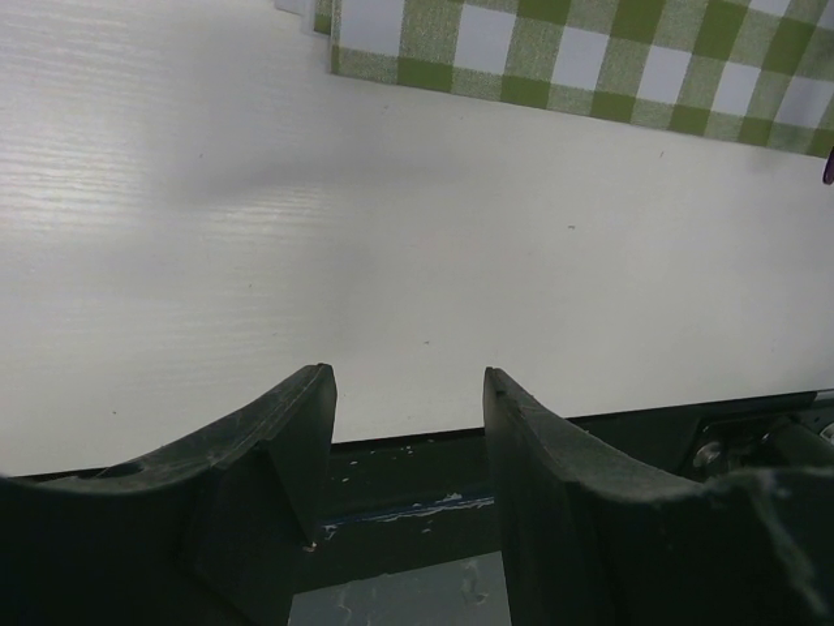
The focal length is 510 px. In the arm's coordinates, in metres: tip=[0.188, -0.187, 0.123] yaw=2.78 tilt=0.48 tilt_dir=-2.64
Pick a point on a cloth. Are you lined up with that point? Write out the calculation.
Cloth: pixel (731, 71)
Going straight down, the gripper lands at: (337, 235)
Error right in the picture ≈ 0.212 m
Error up in the picture ≈ 0.068 m
Picture right, in the arm's axes = (cos(yaw), sin(yaw)) = (cos(2.78), sin(2.78)) = (-0.935, 0.354)
Picture up, in the arm's axes = (-sin(yaw), cos(yaw)) = (-0.354, -0.935)
Move = error right × picture right + error up × picture up = 0.212 × (-0.935, 0.354) + 0.068 × (-0.354, -0.935) = (-0.222, 0.011) m
Goal = tip + move = (0.188, -0.187) + (-0.222, 0.011) = (-0.034, -0.176) m
Length of the move = √((-0.222)² + 0.011²) = 0.222 m
Lined up (within 0.02 m)? 0.222 ≥ 0.02, so no
